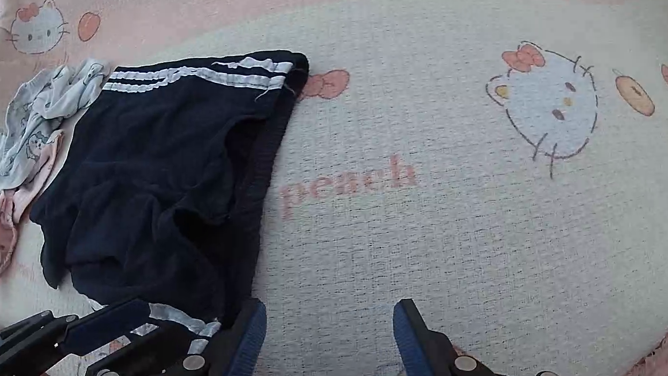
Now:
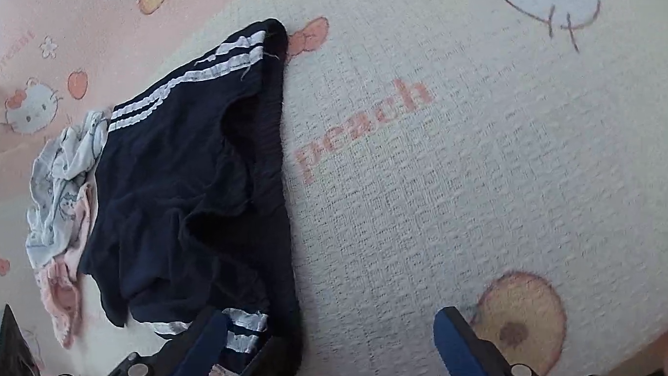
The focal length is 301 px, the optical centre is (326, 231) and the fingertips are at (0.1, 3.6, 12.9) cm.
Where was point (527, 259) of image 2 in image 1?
[457, 335]
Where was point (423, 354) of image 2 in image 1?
out of view
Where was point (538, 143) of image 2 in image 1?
[492, 246]
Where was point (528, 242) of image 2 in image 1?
[460, 322]
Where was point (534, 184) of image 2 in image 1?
[479, 277]
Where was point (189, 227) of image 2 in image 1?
[175, 220]
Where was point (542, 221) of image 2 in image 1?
[477, 308]
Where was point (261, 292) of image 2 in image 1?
[219, 302]
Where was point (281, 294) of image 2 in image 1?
[237, 309]
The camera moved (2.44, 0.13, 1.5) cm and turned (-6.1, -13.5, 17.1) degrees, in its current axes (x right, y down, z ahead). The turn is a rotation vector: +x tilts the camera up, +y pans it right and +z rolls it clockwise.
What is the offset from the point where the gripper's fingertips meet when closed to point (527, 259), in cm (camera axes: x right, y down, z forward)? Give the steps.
In image 1: (457, 335)
Lens distortion: too large to triangulate
Estimated depth ≈ 11.4 cm
Right of the camera ≈ 9.1 cm
Down from the camera ≈ 1.2 cm
Offset = (right, down, depth) − fingertips = (9.1, 1.2, 11.4) − (0.1, 3.6, 12.9) = (9.0, -2.4, -1.5) cm
Between the fingers? no
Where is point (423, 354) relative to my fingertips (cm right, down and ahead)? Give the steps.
In image 1: out of view, so can't triangulate
Estimated depth ≈ 13.0 cm
Right of the camera ≈ 4.6 cm
Down from the camera ≈ 5.9 cm
Offset = (right, down, depth) − fingertips = (4.6, 5.9, 13.0) − (0.1, 3.6, 12.9) = (4.5, 2.3, 0.1) cm
Between the fingers? no
